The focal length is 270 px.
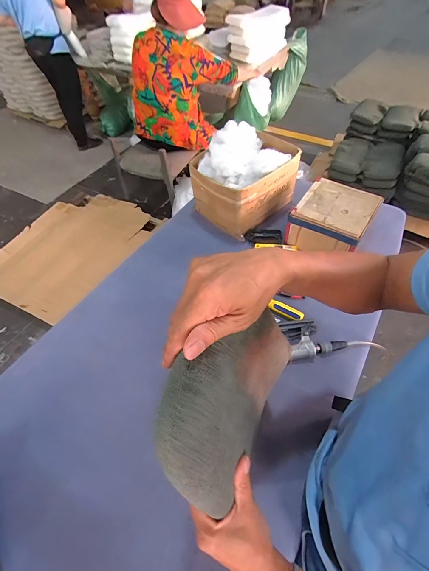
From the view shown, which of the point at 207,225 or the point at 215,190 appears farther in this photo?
the point at 207,225

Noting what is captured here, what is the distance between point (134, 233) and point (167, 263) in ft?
3.872

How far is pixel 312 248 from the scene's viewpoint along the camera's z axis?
0.853 meters

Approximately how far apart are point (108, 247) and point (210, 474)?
1.894 meters

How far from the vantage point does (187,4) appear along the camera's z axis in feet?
4.997

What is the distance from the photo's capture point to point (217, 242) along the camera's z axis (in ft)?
3.037

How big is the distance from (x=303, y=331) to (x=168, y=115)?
1.695 meters

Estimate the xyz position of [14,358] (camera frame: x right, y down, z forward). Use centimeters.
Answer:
(-114.4, 41.6, 154.0)

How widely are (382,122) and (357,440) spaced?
7.457 ft

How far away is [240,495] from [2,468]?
56.1 cm

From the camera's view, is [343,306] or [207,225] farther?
[207,225]

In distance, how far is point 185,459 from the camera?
0.688ft

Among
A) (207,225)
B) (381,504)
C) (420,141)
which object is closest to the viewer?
(381,504)

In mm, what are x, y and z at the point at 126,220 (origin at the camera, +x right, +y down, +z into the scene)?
(-666, -493, 2037)

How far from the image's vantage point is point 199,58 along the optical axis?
63.19 inches

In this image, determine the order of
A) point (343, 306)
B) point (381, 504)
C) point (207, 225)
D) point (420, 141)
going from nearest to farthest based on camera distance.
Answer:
point (381, 504), point (343, 306), point (207, 225), point (420, 141)

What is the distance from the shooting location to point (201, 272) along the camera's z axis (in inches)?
9.52

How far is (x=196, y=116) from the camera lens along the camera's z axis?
71.36 inches

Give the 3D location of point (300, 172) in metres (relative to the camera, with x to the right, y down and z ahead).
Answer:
(0.592, -0.776, 1.856)

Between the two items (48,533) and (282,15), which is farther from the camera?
(282,15)

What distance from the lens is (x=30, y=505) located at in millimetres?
540

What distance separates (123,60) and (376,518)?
2.982 meters

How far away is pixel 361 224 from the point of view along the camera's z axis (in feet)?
2.521
